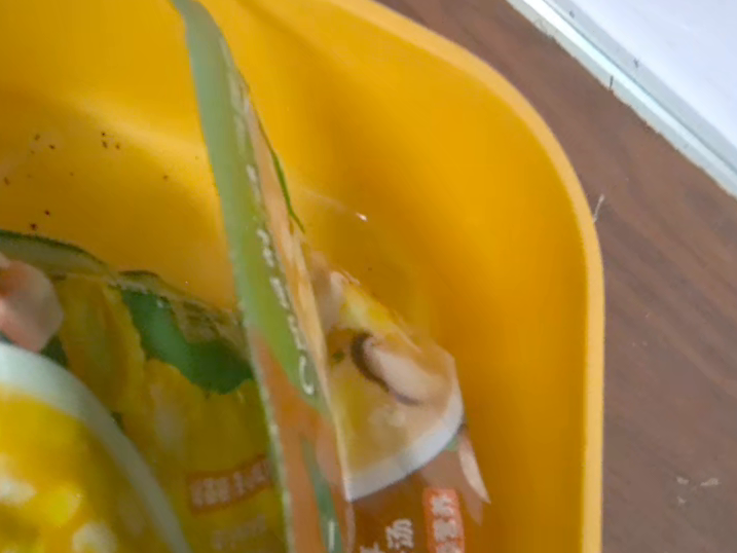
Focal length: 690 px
Query: What's the distance between the surface at 714,483 and the surface at 406,41?
Result: approximately 21.8 centimetres
Query: Depth to the surface at 693,145, please.
Result: approximately 34.7 centimetres
Query: Please tell me the depth of the surface at 406,41 as seen from the camera.
Result: approximately 17.3 centimetres
Query: What's the distance to the surface at 358,308 from the camera position?
Result: approximately 16.6 centimetres
Query: i need the depth for the surface at 714,483
Result: approximately 29.0 centimetres
